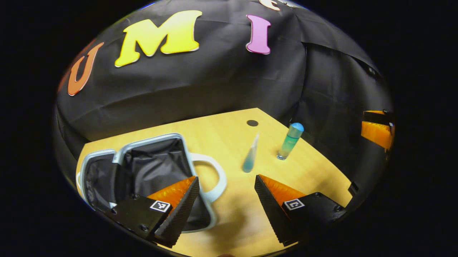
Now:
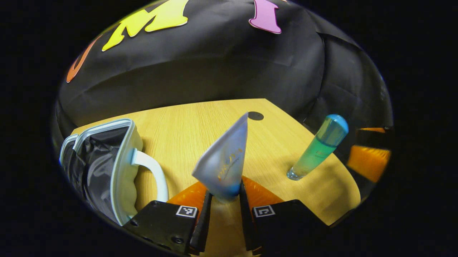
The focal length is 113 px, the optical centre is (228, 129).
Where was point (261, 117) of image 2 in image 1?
[256, 123]
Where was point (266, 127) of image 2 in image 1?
[260, 130]
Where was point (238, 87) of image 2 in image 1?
[237, 102]
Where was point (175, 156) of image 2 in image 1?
[210, 153]
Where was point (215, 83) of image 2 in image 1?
[222, 100]
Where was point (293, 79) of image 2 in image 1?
[278, 90]
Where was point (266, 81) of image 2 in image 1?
[258, 95]
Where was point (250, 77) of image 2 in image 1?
[246, 94]
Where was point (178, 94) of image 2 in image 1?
[195, 110]
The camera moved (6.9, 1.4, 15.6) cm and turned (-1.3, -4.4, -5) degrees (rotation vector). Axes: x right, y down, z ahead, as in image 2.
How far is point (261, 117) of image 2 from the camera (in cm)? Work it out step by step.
Same point in image 1: (256, 123)
Lens distortion: small
Without the rotation = (256, 123) rotated by (1.3, 4.4, 5) degrees = (266, 123)
Shift in y = 123 − 117 = 6 px, too small to triangulate
Depth by eye ≈ 34.2 cm
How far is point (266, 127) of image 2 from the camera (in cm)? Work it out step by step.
Same point in image 1: (260, 130)
Lens distortion: small
Without the rotation = (260, 130) rotated by (1.3, 4.4, 5) degrees = (269, 131)
Shift in y = 131 − 127 = 4 px, too small to triangulate
Depth by eye ≈ 30.0 cm
